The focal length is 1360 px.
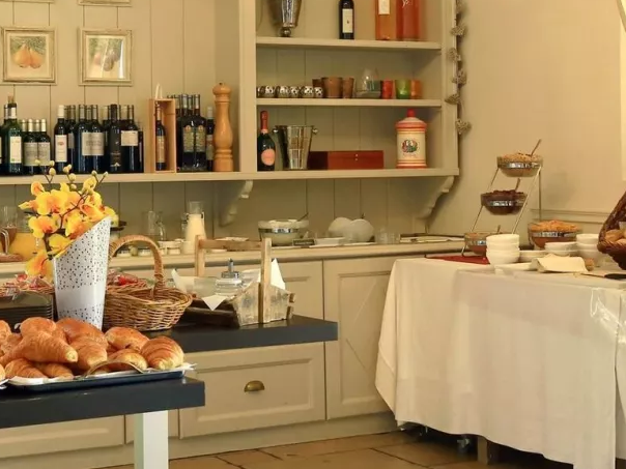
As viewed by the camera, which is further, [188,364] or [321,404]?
[321,404]

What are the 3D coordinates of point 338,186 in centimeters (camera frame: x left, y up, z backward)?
(-14, 26, -726)

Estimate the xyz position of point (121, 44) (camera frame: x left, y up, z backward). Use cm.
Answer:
(93, 93, -660)

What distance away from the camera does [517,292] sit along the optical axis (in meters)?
5.39

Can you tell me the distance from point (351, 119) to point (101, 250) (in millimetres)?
3799

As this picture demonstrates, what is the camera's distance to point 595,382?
4977 millimetres

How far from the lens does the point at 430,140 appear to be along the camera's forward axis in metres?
7.28

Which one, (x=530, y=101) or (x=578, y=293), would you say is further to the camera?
(x=530, y=101)

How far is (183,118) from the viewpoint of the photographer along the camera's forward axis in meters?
6.56

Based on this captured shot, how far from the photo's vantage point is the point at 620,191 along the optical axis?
6.07m

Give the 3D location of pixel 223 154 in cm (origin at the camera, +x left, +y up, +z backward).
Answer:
(44, 39, -661)

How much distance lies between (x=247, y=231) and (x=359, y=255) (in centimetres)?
87

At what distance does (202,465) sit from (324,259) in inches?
42.7

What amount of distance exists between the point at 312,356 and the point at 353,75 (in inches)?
68.5

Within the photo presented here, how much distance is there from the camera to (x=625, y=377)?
484 centimetres

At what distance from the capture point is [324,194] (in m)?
7.22

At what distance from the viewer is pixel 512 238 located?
5800mm

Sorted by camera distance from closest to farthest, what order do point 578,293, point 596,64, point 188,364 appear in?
1. point 188,364
2. point 578,293
3. point 596,64

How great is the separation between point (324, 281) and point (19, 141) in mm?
1519

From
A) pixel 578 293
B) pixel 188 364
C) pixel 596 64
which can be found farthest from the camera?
pixel 596 64

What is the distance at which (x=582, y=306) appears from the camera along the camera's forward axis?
503cm

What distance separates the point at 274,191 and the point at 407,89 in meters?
0.89
